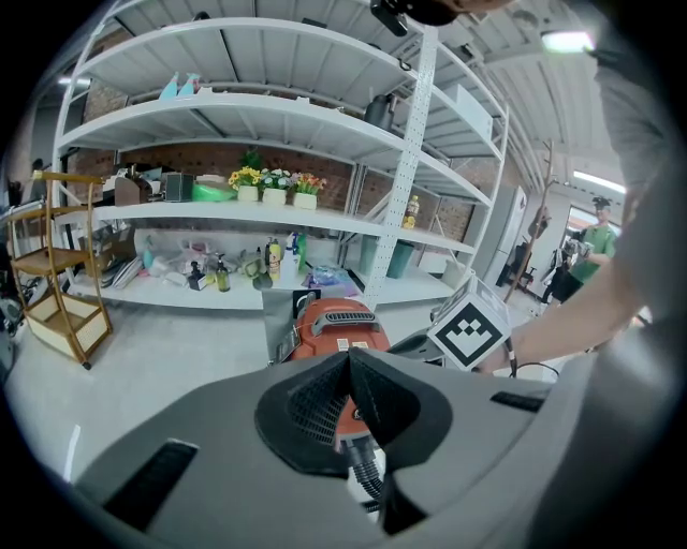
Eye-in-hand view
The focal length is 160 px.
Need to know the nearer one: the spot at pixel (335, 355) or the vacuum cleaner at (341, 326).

the spot at pixel (335, 355)

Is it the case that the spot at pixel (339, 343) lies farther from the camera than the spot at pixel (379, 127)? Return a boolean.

false

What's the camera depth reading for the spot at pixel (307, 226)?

about 128.8 centimeters

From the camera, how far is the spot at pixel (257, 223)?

about 112.5 centimeters

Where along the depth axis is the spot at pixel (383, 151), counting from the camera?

about 75.1 centimeters

